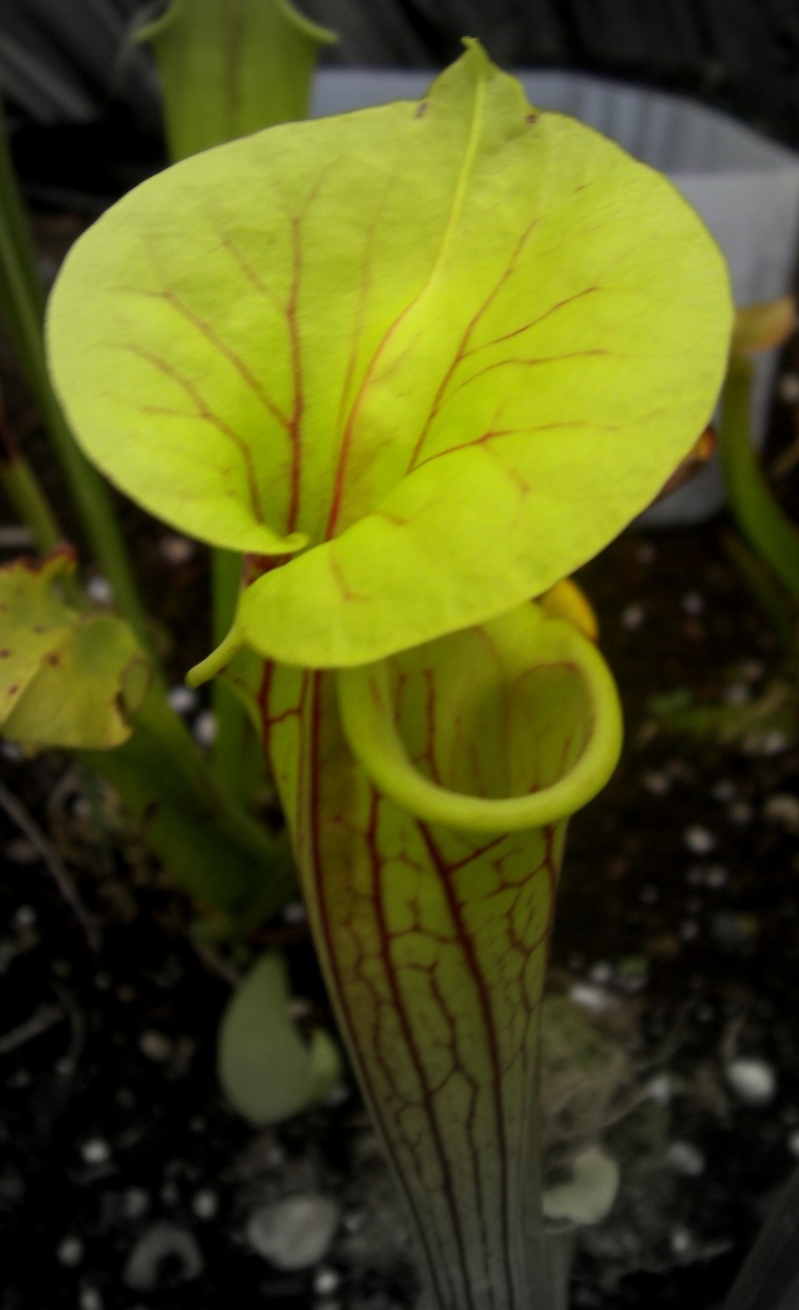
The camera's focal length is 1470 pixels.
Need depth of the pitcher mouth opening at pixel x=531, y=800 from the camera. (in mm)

215 mm

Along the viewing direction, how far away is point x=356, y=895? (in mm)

240 mm

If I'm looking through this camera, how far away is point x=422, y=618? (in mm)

186 mm

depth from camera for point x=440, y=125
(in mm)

220 mm

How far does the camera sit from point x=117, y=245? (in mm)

209 mm

